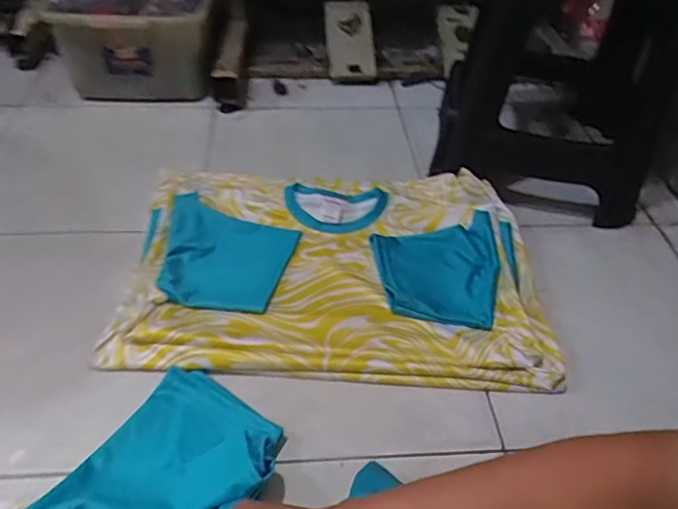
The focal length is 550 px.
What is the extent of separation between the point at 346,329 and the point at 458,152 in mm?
379

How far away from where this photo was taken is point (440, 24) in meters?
1.151

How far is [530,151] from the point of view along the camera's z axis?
0.852m

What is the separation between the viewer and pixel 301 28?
1259 millimetres

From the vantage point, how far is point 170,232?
0.816m

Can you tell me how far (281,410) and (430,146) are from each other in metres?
0.622

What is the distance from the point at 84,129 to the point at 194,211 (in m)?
0.397

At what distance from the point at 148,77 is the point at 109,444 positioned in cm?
74.5

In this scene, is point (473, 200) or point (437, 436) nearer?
point (437, 436)

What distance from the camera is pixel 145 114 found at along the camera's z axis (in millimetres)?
1111

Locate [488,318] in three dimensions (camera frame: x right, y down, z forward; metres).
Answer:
(0.203, 0.087, 0.747)

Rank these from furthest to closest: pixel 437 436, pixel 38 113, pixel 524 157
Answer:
pixel 38 113, pixel 524 157, pixel 437 436

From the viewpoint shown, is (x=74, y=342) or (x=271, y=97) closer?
(x=74, y=342)

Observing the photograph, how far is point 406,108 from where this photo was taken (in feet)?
3.774

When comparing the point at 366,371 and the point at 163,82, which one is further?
the point at 163,82

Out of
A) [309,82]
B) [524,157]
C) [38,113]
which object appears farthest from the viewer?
[309,82]

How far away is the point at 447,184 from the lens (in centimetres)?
93.0

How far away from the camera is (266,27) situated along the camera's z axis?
1321 millimetres

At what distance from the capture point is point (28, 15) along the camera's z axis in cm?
113.4

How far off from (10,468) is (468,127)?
77.3 centimetres

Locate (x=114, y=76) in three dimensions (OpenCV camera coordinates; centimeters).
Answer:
(-44.8, -35.5, 109.7)

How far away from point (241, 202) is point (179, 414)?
36.8 cm

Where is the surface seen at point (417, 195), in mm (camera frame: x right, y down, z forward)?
(136, -103, 952)
